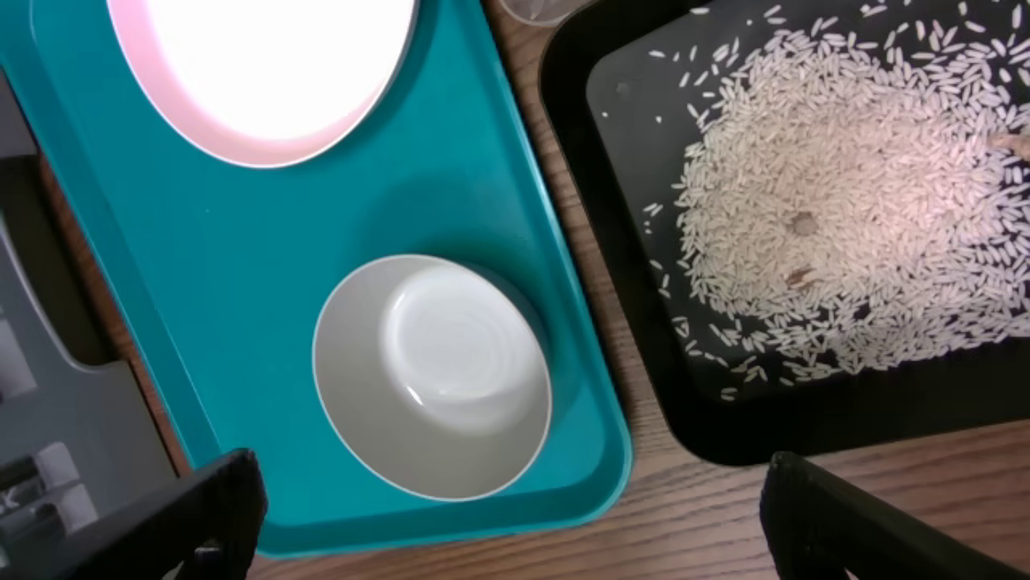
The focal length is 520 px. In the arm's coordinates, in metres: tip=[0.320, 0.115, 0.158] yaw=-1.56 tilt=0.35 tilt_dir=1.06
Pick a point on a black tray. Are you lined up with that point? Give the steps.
Black tray: at (959, 392)
Going straight down, the gripper lands at: (614, 286)
Gap right in the image ≈ 0.133 m
Gap up in the image ≈ -0.028 m
Image right, in the arm's axes = (cos(yaw), sin(yaw)) = (cos(-1.56), sin(-1.56)) = (0.011, -1.000)
Image up, in the arm's axes = (-sin(yaw), cos(yaw)) = (1.000, 0.011)
Move = gap right · image right + gap up · image up = 0.133 · (0.011, -1.000) + (-0.028) · (1.000, 0.011) = (-0.027, -0.133) m
New position = tip + move = (0.320, 0.115) + (-0.027, -0.133) = (0.293, -0.018) m
Length of the move = √((-0.027)² + (-0.133)²) = 0.136 m
Lined up (within 0.02 m)? 0.136 ≥ 0.02, so no
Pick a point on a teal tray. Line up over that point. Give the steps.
Teal tray: at (227, 242)
Going straight down, the gripper lands at: (614, 286)
Gap right in the image ≈ -0.237 m
Gap up in the image ≈ 0.004 m
Image right, in the arm's axes = (cos(yaw), sin(yaw)) = (cos(-1.56), sin(-1.56)) = (0.011, -1.000)
Image up, in the arm's axes = (-sin(yaw), cos(yaw)) = (1.000, 0.011)
Move = gap right · image right + gap up · image up = -0.237 · (0.011, -1.000) + 0.004 · (1.000, 0.011) = (0.001, 0.237) m
New position = tip + move = (0.320, 0.115) + (0.001, 0.237) = (0.321, 0.352) m
Length of the move = √(0.001² + 0.237²) = 0.237 m
Lined up before the move (within 0.02 m)? 0.237 ≥ 0.02, so no
